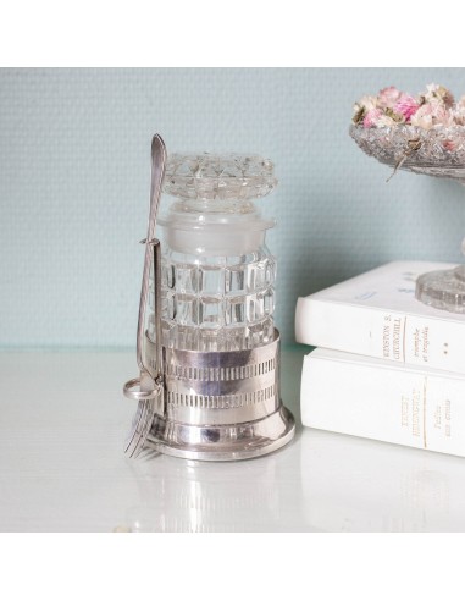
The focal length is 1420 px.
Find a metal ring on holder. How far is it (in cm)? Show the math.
Pixel: (138, 392)
Edges: (123, 387), (156, 395)
Apparent size = √((156 - 123)² + (395 - 387)²) = 34 px
Physical size ≈ 2.0 cm
Distance from the camera = focal length · physical size / apparent size = 1420 · 2.0 / 34 = 83.5 cm
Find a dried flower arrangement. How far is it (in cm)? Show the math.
Pixel: (410, 109)
Edges: (354, 110), (464, 108)
Apparent size = √((464 - 354)² + (110 - 108)²) = 110 px
Physical size ≈ 6.8 cm
Distance from the camera = focal length · physical size / apparent size = 1420 · 6.8 / 110 = 87.8 cm
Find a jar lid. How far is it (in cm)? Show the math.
Pixel: (219, 176)
Edges: (165, 176), (275, 177)
Apparent size = √((275 - 165)² + (177 - 176)²) = 110 px
Physical size ≈ 6.5 cm
Distance from the camera = focal length · physical size / apparent size = 1420 · 6.5 / 110 = 83.9 cm
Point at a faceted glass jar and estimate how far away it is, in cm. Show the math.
Pixel: (217, 254)
Edges: (217, 156), (217, 349)
Apparent size = 349 - 156 = 193 px
Physical size ≈ 11.6 cm
Distance from the camera = focal length · physical size / apparent size = 1420 · 11.6 / 193 = 85.3 cm
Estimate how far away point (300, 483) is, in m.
0.831
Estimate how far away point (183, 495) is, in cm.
81.3
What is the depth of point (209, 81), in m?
1.039
